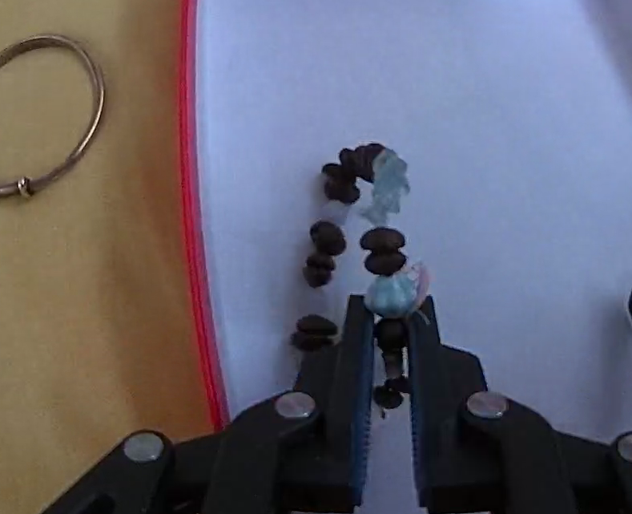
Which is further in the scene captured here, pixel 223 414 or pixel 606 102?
pixel 606 102

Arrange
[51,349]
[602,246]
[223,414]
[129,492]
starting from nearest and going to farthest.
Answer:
[129,492] → [223,414] → [51,349] → [602,246]

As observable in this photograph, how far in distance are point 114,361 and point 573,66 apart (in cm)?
20.6

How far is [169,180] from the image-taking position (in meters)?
0.145

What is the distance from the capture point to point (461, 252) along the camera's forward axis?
146 millimetres

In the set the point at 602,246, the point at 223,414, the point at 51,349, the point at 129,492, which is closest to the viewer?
the point at 129,492

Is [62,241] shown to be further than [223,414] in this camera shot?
Yes

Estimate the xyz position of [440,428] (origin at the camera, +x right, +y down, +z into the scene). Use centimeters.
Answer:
(1.9, 2.8, 7.5)

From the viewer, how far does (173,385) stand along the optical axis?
0.415ft

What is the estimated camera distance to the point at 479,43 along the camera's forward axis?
0.176 m

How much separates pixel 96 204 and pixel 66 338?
4.2 centimetres

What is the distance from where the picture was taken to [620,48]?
0.184 meters

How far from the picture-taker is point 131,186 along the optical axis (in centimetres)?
14.4

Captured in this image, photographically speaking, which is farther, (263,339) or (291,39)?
(291,39)

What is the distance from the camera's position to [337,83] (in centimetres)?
16.1

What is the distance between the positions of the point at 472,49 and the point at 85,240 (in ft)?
0.516

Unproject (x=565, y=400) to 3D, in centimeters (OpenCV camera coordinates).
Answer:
(7.5, 4.8, 13.5)

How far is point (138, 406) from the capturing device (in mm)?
123

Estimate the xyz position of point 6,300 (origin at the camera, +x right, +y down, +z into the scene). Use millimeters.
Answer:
(-95, 17, 129)

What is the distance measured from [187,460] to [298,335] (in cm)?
6.1

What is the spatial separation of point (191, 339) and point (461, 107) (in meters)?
0.120

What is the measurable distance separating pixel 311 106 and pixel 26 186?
99mm

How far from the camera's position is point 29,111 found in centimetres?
14.9
